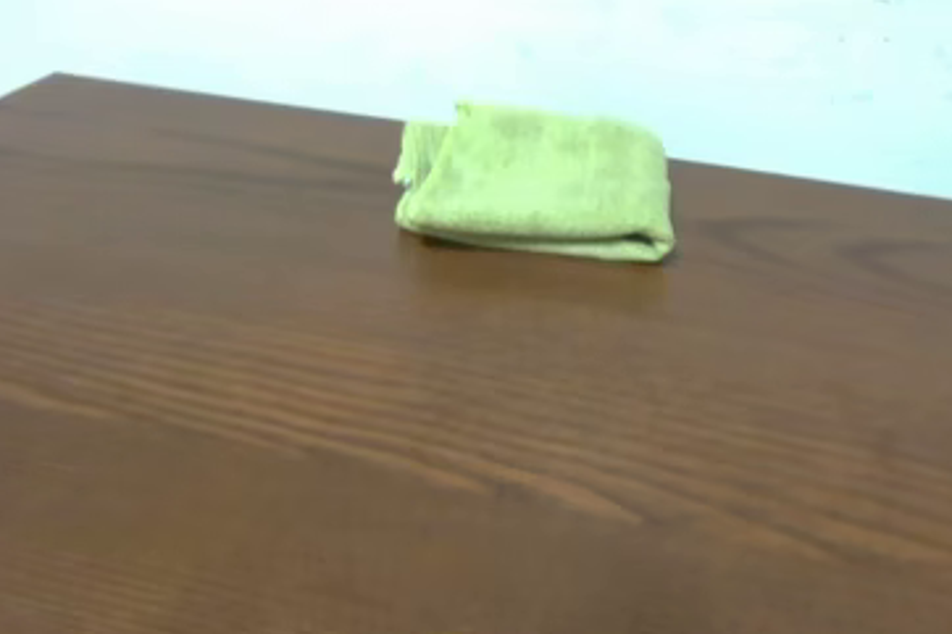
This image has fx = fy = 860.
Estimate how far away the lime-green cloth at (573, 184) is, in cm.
49.6
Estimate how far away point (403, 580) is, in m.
0.30
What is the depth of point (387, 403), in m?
0.37
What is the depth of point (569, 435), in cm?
36.1
